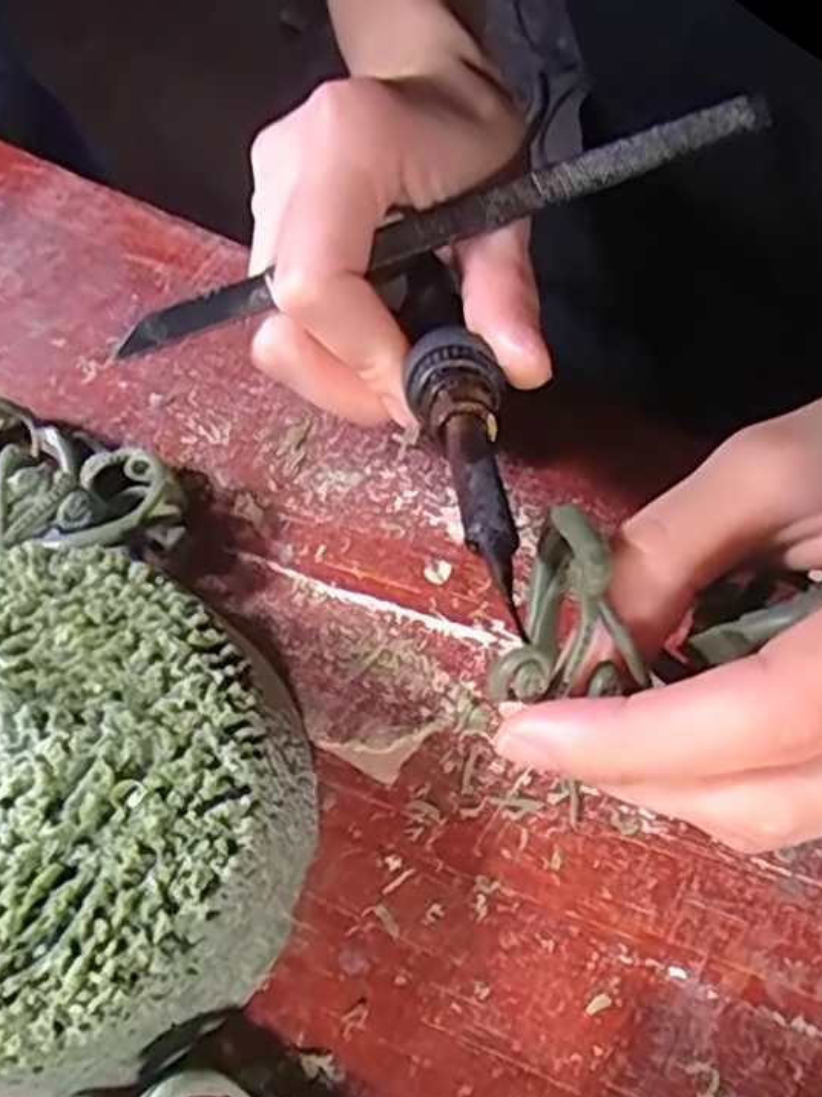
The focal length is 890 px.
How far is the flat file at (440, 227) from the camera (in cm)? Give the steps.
Edges: (122, 341), (765, 109)
Real size ~ 16.0 cm
Size in pixels = sqrt((765 - 122)**2 + (341 - 109)**2) = 684 px
Depth = focal length * real size / size in pixels = 890 * 16.0 / 684 = 20.8 cm
